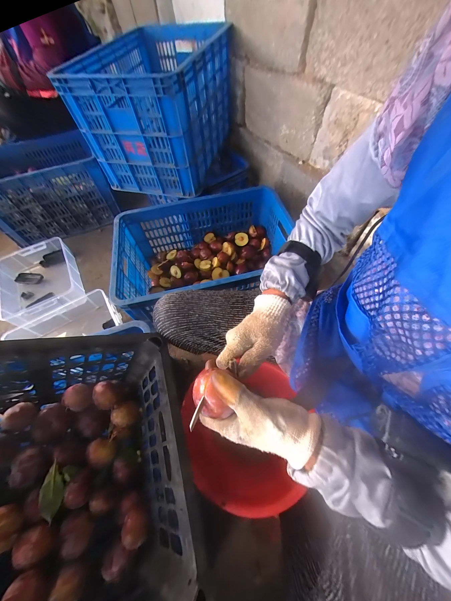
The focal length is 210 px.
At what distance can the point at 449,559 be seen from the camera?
15.4 cm

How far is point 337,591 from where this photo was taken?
0.239m

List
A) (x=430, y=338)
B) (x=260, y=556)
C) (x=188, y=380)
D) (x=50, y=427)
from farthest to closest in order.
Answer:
(x=188, y=380), (x=260, y=556), (x=50, y=427), (x=430, y=338)

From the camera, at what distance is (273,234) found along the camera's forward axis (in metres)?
0.785

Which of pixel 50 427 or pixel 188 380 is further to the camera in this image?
pixel 188 380

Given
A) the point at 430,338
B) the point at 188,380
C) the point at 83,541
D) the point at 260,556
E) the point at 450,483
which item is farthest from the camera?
the point at 188,380

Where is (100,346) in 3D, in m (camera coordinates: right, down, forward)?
(-0.203, 0.074, 0.338)

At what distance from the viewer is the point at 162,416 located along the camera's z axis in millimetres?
352

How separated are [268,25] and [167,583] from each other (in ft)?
3.818

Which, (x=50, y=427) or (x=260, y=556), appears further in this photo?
(x=260, y=556)

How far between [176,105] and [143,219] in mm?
329

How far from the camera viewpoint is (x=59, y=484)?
36.6 centimetres

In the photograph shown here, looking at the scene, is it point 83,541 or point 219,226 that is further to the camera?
point 219,226

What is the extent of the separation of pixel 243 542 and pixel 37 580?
0.428 m

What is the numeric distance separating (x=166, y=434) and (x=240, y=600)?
0.450m

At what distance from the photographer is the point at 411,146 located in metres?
0.187

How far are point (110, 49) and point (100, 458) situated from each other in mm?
1126

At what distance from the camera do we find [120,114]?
579 mm

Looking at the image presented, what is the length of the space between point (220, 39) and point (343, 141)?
49.9cm

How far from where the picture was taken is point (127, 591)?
30.8cm

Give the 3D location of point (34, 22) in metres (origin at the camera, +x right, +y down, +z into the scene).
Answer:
(-0.793, -1.154, 0.868)

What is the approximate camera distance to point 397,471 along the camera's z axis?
0.596ft

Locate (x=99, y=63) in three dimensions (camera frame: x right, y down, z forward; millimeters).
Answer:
(-401, -753, 663)
